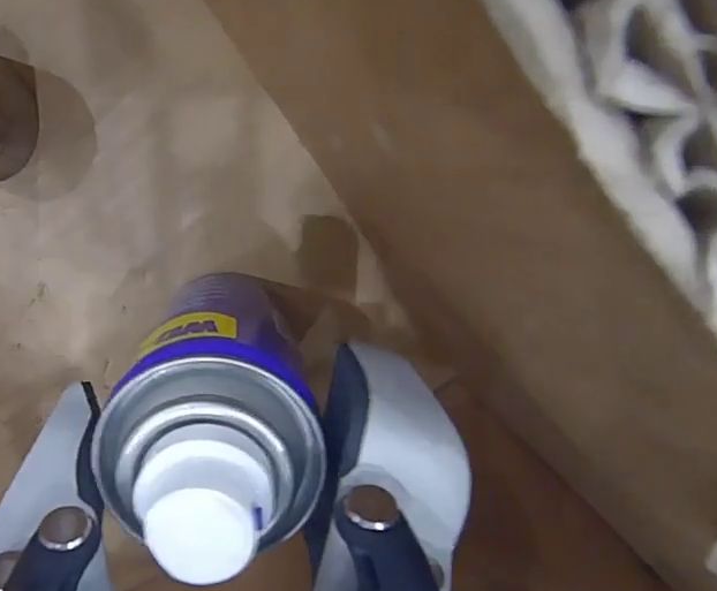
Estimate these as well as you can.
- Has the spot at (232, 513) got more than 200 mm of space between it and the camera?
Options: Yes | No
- No
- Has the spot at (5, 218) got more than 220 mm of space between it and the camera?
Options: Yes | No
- No
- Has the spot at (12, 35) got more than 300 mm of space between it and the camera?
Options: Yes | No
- No
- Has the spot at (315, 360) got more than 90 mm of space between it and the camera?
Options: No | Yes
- Yes
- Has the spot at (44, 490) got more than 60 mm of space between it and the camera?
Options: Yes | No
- Yes
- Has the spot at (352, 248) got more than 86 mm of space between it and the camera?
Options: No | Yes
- Yes
